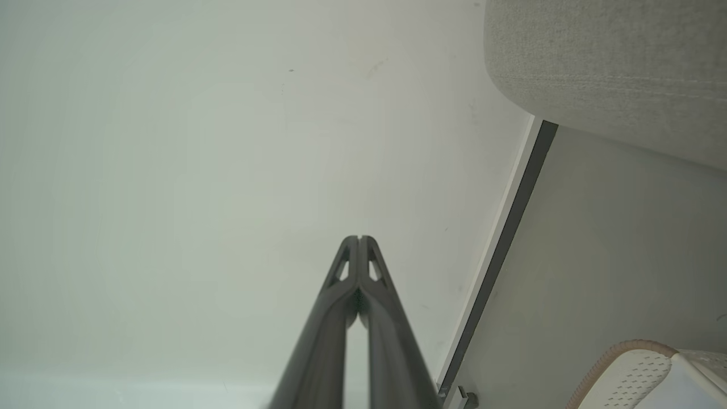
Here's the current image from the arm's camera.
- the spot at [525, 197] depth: 27.7 in
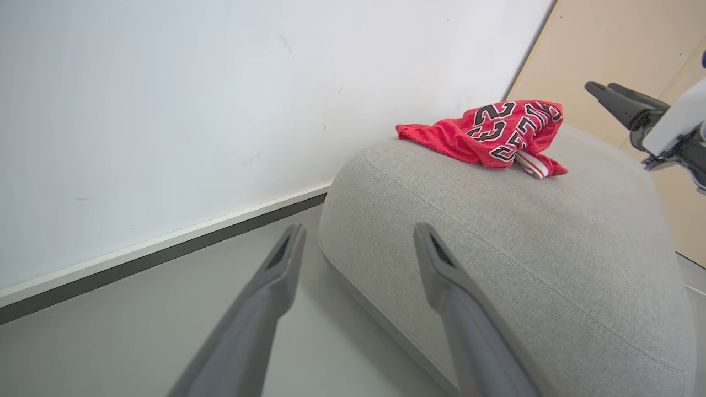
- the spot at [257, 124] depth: 21.6 in
